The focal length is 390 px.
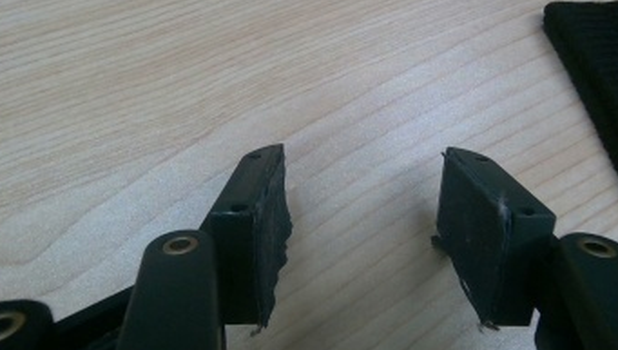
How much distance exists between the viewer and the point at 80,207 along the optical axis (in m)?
0.116

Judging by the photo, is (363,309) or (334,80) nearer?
(363,309)

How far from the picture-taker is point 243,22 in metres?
0.141

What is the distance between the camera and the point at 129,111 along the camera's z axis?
12.8cm

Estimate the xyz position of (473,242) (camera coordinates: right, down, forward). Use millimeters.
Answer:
(33, 13, 77)

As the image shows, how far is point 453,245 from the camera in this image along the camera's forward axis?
88mm

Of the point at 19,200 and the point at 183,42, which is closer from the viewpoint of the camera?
the point at 19,200

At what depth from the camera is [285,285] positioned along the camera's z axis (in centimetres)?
10.5

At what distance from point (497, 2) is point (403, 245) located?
0.329ft

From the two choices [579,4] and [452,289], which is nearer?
[452,289]

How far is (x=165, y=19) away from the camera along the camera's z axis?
0.468 ft

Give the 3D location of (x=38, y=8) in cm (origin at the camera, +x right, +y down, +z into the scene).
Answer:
(-9.9, -6.1, 14.7)

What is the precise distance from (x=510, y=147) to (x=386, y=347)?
0.227ft

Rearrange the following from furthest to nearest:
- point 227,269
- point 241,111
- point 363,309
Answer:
1. point 241,111
2. point 363,309
3. point 227,269

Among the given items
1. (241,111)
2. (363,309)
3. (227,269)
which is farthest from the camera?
(241,111)

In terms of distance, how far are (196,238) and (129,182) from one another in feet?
0.190

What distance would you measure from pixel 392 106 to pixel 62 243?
0.341 feet

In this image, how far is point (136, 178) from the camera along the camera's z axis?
118mm

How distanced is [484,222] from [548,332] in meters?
0.021

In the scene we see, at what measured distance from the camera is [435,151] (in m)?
0.118

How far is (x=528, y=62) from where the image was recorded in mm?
130

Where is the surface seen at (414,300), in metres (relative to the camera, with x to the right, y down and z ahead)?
(0.027, 0.032, 0.101)

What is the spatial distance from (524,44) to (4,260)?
174 millimetres
